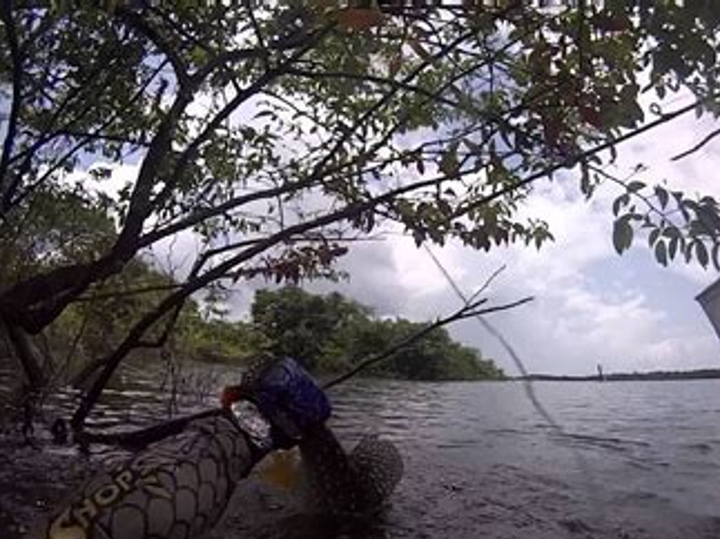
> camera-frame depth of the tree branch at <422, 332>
Roughly 3.93 m
